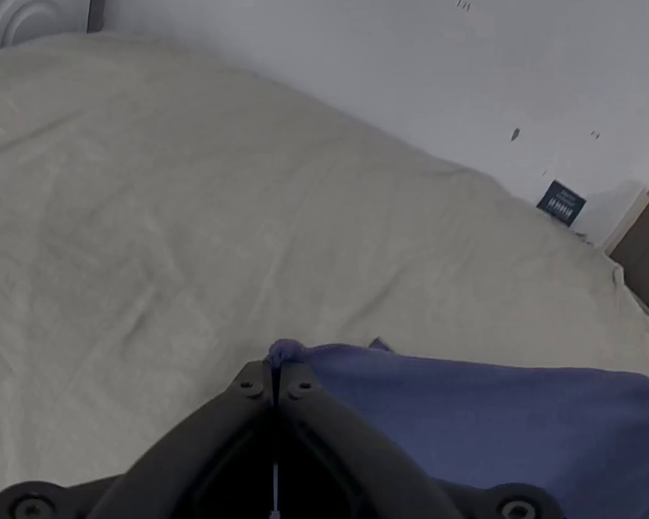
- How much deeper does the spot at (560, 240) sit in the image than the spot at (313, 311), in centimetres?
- Around 52.4 centimetres
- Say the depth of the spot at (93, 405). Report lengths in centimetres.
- Around 24.9 centimetres
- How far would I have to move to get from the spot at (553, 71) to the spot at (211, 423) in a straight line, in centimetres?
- Around 125.3 centimetres
